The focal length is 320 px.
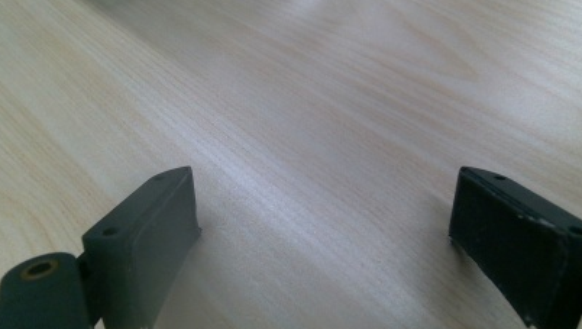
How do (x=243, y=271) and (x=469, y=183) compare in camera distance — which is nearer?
(x=469, y=183)

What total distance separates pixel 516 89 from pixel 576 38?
0.05 meters

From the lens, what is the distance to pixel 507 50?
0.15 meters

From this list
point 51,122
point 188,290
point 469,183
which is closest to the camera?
point 469,183

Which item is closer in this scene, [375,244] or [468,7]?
[375,244]

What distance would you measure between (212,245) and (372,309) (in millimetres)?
58

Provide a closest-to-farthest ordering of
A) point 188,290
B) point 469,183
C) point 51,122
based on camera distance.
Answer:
point 469,183, point 188,290, point 51,122

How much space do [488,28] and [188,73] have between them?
0.486 ft

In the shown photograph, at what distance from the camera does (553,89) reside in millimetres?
136

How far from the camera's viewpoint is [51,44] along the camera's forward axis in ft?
0.51

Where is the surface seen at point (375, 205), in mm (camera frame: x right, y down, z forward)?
(31, 15, 115)

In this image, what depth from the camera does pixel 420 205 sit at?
115 mm

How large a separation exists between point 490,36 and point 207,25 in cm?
14.0

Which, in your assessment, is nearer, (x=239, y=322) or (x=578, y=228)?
(x=578, y=228)

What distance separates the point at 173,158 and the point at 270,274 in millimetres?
60

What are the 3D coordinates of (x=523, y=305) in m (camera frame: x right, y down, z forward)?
(0.051, 0.031, 0.067)

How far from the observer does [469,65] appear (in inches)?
5.66

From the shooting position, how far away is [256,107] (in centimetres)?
13.6

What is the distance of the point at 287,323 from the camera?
99mm

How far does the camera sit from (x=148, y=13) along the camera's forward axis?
0.17 meters

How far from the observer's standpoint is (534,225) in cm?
6.3

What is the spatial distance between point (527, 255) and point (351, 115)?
0.08 m

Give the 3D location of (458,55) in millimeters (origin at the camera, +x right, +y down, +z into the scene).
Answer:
(79, -51, 147)
